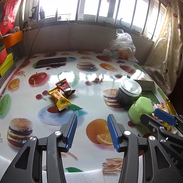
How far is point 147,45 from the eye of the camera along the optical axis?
608mm

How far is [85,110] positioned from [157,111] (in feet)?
0.586

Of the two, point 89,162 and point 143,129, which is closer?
point 89,162

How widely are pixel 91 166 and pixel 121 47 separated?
1.904 ft

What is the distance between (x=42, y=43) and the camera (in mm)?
459

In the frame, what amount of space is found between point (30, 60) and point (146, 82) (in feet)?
2.051

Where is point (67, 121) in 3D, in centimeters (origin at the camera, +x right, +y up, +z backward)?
(-5.9, -7.1, -19.6)

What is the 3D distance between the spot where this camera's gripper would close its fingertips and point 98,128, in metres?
0.082

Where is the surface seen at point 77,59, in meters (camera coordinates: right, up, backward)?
(-0.072, 0.172, -0.442)

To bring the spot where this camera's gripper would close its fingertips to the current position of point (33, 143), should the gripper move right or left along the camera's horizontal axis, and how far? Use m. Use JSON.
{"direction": "left", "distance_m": 0.053}

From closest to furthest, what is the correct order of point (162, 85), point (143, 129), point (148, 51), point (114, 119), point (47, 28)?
point (114, 119), point (143, 129), point (47, 28), point (162, 85), point (148, 51)

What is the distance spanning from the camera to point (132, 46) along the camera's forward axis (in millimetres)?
443

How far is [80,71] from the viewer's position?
0.360 metres

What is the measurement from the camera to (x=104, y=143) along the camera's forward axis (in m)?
0.167

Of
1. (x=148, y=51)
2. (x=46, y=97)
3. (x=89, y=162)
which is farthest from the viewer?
(x=148, y=51)

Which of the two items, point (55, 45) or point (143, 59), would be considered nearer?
point (55, 45)

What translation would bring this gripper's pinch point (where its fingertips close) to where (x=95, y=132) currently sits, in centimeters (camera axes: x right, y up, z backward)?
(0.8, -5.5, -5.5)

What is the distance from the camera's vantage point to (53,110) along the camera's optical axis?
0.211 m

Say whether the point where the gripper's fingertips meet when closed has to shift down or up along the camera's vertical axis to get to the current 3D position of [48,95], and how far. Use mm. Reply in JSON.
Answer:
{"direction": "up", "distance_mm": 27}

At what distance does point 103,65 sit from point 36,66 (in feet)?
1.117

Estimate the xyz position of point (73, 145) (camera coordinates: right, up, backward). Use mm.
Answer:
(-40, -114, -158)

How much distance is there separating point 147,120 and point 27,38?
28.89 inches

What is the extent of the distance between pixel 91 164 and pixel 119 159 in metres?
0.063

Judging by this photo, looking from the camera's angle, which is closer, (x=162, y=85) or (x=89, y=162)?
(x=89, y=162)

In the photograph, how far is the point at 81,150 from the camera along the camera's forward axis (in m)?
0.152

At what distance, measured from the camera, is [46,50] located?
0.502 meters

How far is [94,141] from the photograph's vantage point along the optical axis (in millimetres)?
169
